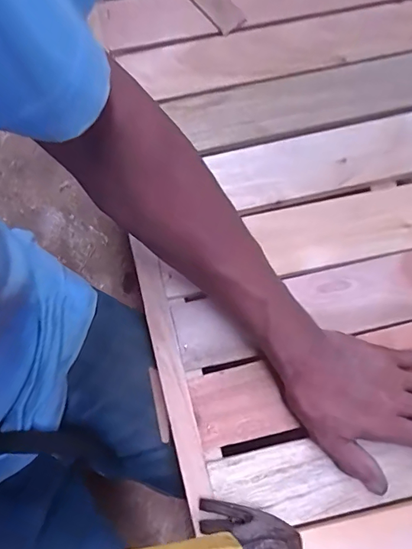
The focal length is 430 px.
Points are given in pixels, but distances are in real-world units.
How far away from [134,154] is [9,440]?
1.028 ft

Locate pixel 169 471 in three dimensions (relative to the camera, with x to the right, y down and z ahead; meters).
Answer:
(-0.044, 0.242, 0.498)

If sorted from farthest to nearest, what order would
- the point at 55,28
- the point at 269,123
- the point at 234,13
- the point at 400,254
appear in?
the point at 234,13 → the point at 269,123 → the point at 400,254 → the point at 55,28

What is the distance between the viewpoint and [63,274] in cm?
52.0

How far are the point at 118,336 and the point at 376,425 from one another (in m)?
0.31

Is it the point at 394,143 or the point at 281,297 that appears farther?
the point at 394,143

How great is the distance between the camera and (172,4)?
1.945ft

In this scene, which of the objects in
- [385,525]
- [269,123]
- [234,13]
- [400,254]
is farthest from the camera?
[234,13]

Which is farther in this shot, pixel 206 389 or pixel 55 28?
pixel 206 389

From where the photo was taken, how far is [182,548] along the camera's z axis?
11.65 inches

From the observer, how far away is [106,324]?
53.3cm

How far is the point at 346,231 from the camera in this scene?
0.48 meters

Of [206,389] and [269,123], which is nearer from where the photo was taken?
[206,389]

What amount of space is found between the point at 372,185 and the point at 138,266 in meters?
0.28

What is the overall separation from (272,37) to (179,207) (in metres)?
0.34

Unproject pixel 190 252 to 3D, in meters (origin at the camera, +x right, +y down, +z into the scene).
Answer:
(-0.013, -0.016, 0.347)

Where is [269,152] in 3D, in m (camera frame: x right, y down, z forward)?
(0.071, -0.134, 0.511)

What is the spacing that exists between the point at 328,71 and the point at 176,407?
1.410 ft

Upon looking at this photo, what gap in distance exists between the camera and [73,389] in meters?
0.51

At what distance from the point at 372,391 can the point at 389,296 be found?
0.375ft

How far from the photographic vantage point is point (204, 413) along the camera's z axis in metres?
0.41

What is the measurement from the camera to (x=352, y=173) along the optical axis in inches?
20.00

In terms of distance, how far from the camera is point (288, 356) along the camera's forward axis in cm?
36.9
